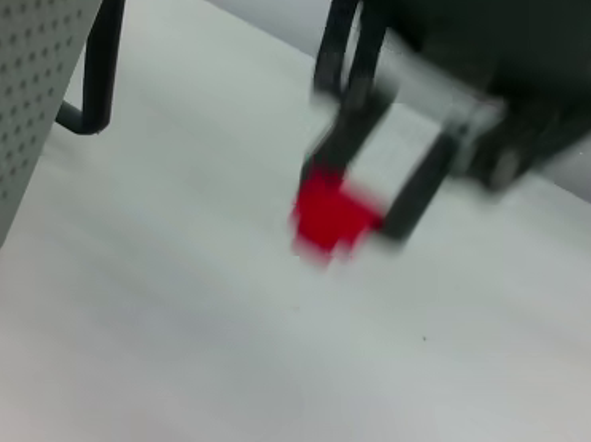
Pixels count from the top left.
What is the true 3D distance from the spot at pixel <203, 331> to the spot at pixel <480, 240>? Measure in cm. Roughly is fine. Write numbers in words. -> thirty centimetres
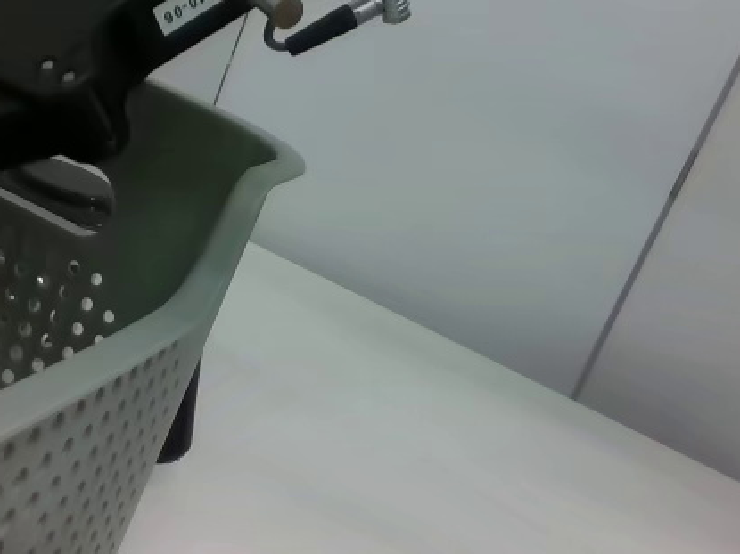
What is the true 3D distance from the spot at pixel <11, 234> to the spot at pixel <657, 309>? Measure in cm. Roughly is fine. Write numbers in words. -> sixty-one centimetres
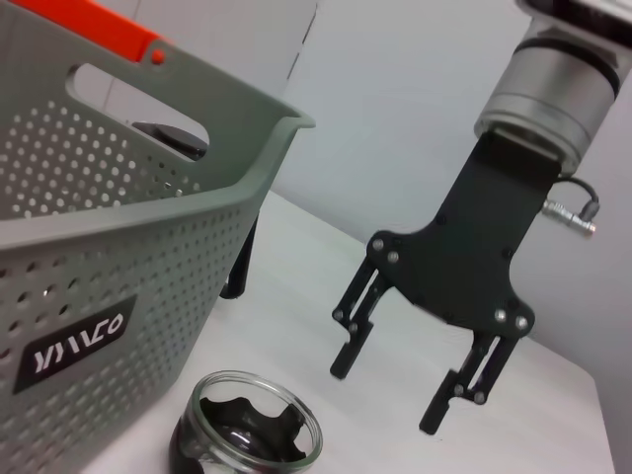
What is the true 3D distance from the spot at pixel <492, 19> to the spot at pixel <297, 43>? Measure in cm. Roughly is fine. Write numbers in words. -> twenty-seven centimetres
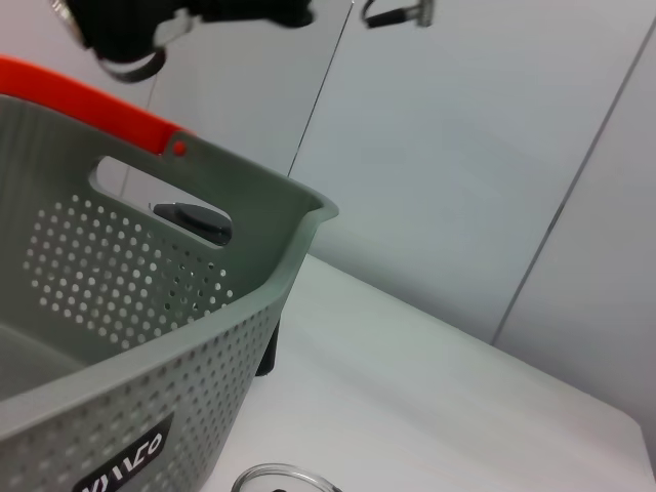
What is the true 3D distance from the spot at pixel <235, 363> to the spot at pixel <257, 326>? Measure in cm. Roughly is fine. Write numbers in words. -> two centimetres
